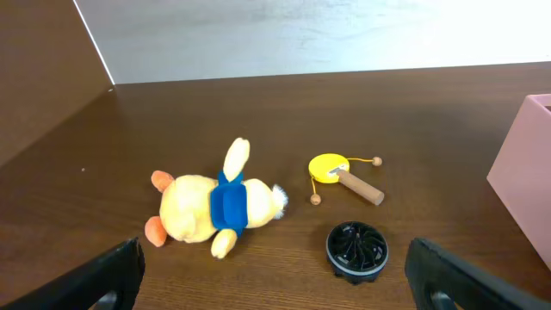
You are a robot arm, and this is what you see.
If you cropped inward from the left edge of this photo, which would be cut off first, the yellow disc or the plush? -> the plush
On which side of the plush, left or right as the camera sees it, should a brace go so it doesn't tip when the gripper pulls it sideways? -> right
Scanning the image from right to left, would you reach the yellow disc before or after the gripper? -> before
